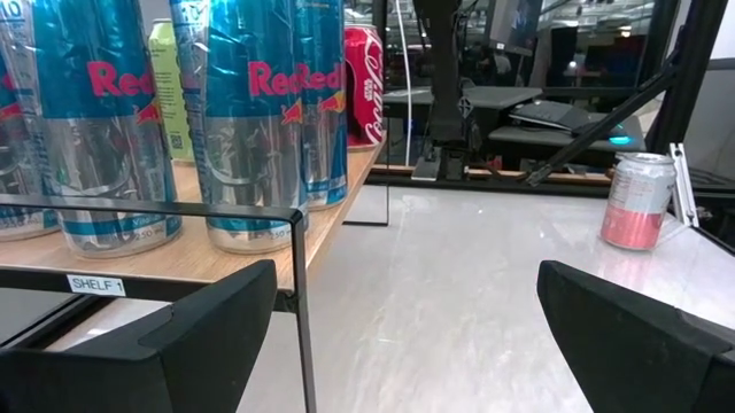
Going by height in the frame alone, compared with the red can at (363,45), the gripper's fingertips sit lower.
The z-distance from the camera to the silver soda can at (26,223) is 19 centimeters.
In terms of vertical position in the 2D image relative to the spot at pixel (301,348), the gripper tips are further up.
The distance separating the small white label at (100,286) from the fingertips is 14 centimeters.
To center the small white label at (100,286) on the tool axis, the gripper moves 13 centimeters to the left and 3 centimeters down.
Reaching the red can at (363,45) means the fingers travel 2 centimeters to the left, 8 centimeters up and 29 centimeters forward.
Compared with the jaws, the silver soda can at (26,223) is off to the left.
